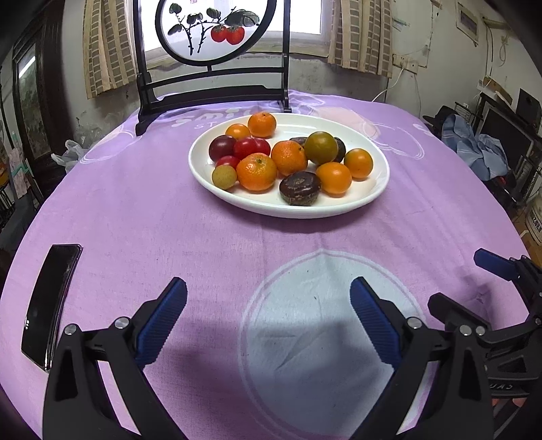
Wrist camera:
Q1. Say which is more distant from the camera: the spot at <284, 124> or the spot at <317, 170>.
A1. Probably the spot at <284, 124>.

Q2. Where in the image can you see a white oval plate?
A2. <288, 211>

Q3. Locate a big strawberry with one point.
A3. I'd need a view that shows the big strawberry, and this one doesn't.

Q4. Point to any greenish citrus.
A4. <321, 148>

Q5. Point to a purple tablecloth, then give the depth in metres.
A5. <152, 220>, 0.202 meters

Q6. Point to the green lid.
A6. This image doesn't seem to have a green lid in it.

Q7. Which one's further back, the spot at <429, 246> or the spot at <342, 57>?
A7. The spot at <342, 57>, by depth.

